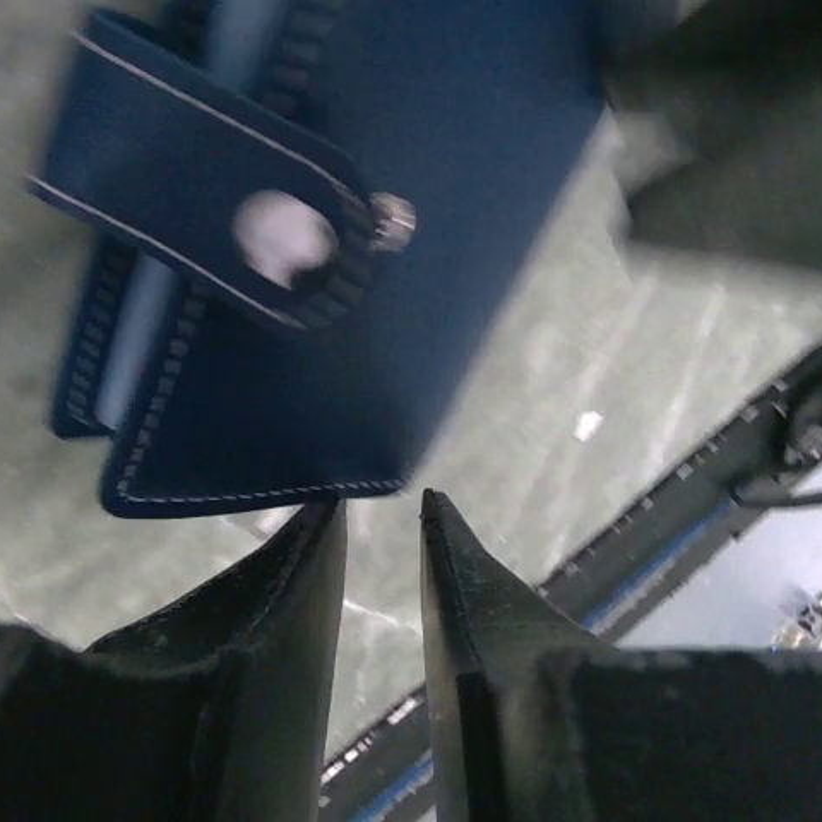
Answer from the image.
From where this photo was taken, how far away is the card holder @ column 416, row 132 in cm? Tell me briefly.
Answer:
Its depth is about 9.8 cm.
lateral delta fingertips to the card holder @ column 416, row 132
[cm] Tell me briefly.
Answer:
0.7 cm to the right.
